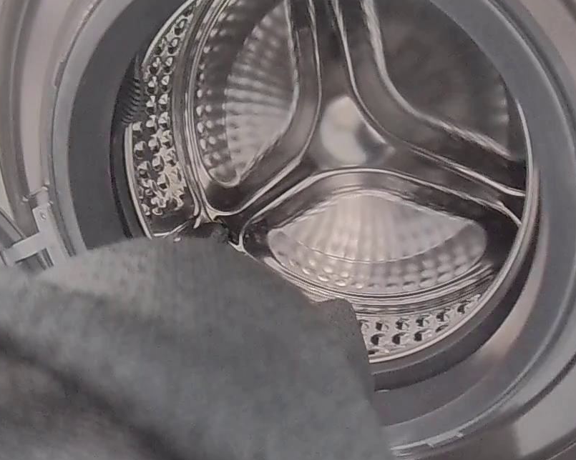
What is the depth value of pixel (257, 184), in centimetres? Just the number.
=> 52.0
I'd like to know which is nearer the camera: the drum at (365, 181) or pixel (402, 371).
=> pixel (402, 371)
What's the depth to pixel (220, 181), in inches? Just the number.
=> 21.6
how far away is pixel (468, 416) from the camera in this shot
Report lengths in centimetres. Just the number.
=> 18.7
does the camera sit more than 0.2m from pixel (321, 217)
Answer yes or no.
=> yes
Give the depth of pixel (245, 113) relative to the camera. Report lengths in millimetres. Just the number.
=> 489
